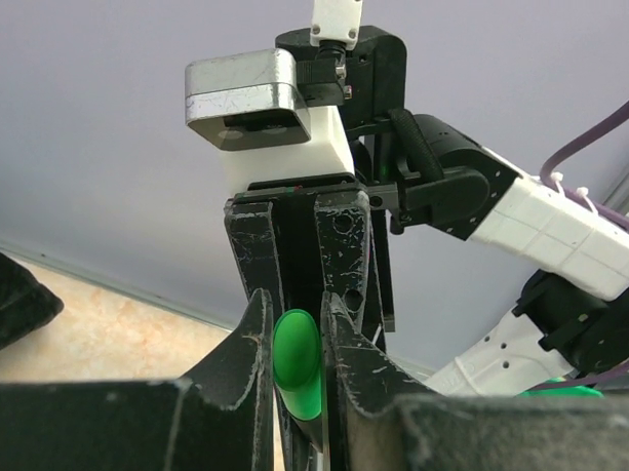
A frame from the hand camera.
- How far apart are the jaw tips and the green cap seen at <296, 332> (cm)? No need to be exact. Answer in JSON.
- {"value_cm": 3}
